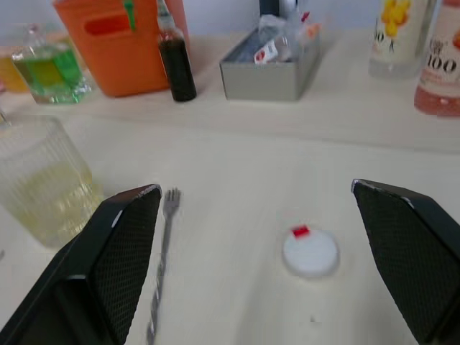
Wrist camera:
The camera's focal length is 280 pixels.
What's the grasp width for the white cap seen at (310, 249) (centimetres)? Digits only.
3.8
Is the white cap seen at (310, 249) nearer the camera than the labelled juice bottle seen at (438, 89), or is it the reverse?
white cap
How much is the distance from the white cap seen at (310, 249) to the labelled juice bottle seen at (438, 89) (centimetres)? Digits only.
23.3
